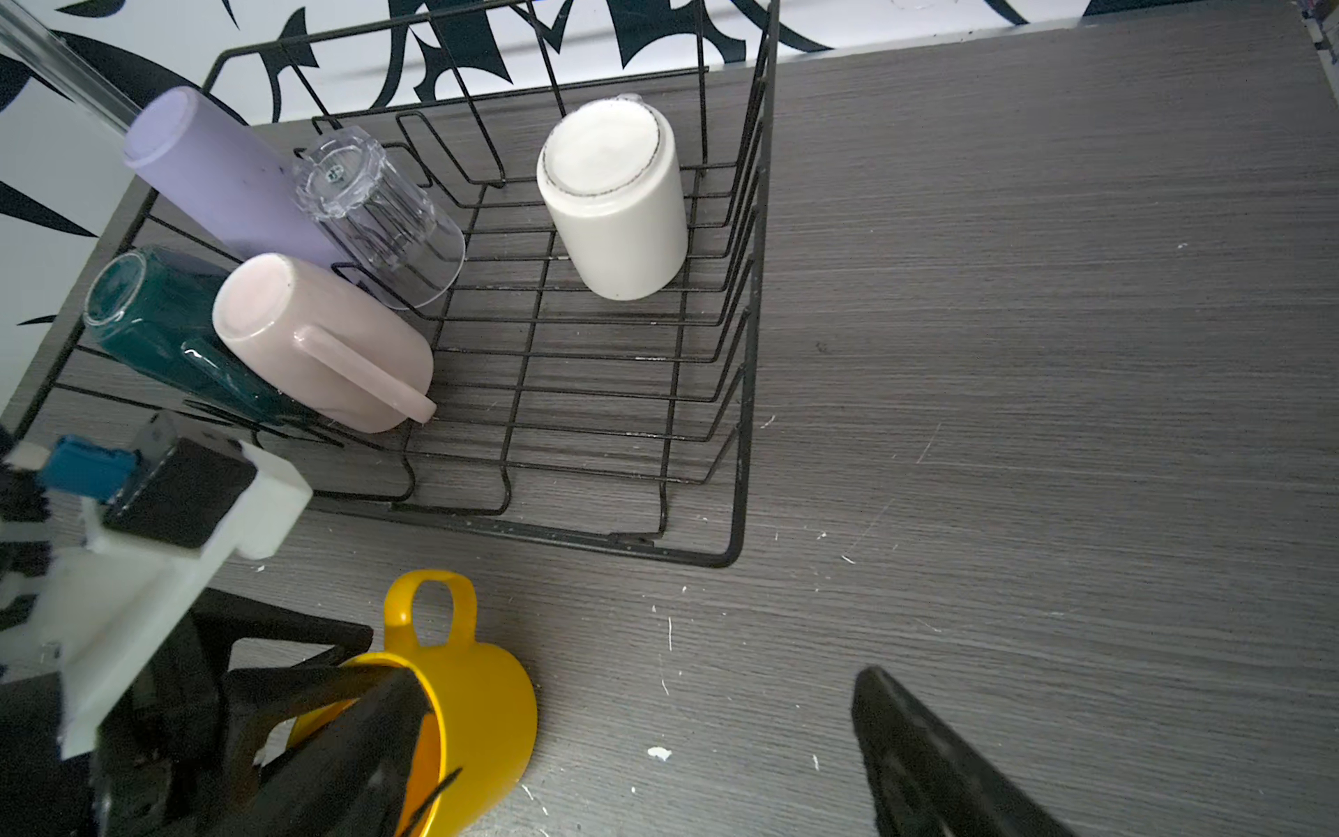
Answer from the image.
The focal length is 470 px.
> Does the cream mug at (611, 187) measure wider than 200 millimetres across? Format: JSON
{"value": false}
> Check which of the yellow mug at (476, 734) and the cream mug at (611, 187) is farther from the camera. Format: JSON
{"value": "cream mug"}
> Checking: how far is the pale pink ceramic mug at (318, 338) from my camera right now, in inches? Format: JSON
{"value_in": 10.1}
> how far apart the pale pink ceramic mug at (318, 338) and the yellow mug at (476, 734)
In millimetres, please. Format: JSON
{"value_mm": 208}
